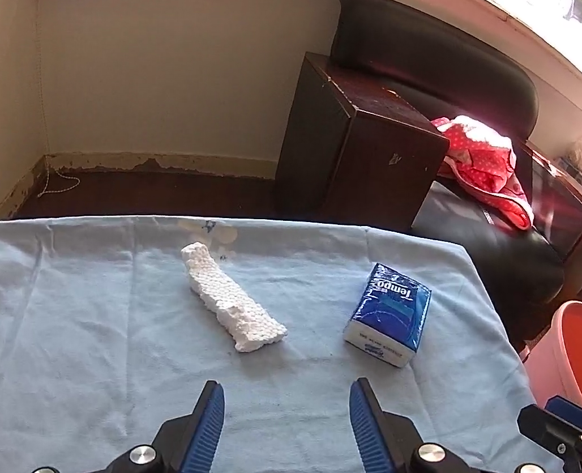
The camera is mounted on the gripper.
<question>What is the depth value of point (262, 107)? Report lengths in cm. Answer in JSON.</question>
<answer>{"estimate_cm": 120.9}</answer>
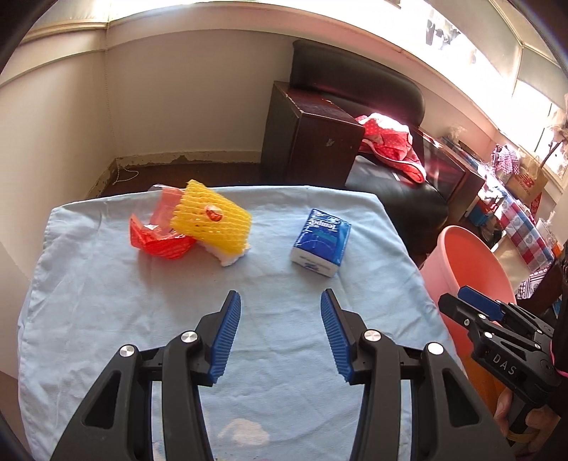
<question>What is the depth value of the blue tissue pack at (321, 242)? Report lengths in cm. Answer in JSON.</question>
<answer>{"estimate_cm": 23.0}</answer>
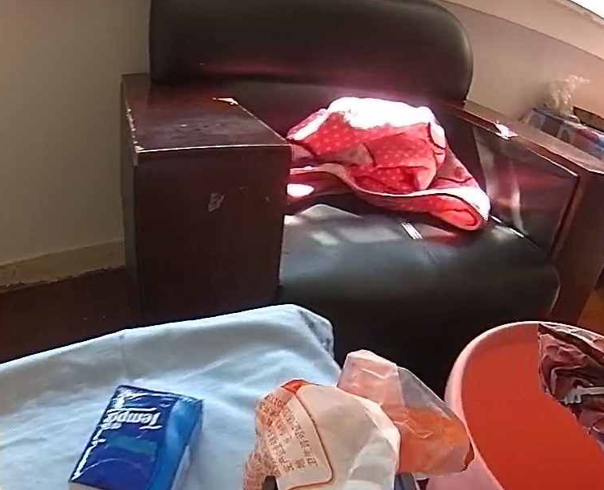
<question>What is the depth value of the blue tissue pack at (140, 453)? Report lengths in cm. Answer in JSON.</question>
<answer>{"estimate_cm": 22.2}</answer>
